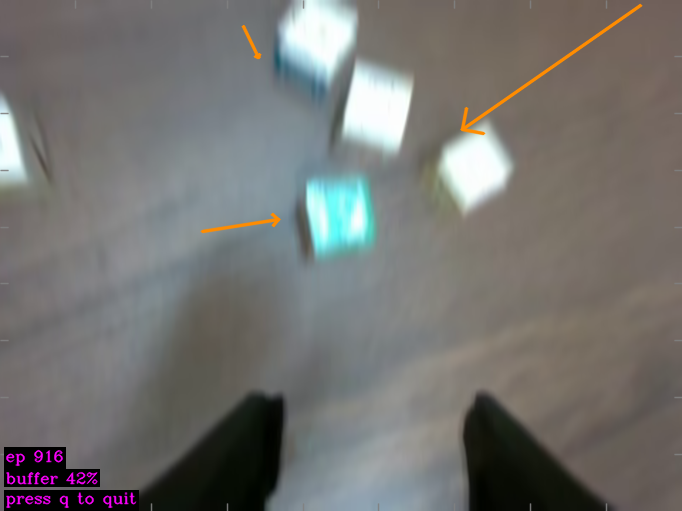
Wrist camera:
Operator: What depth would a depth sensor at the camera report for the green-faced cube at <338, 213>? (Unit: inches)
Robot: approximately 8.6 inches
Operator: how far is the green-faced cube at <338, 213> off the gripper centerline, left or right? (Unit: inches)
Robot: left 0.3 inches
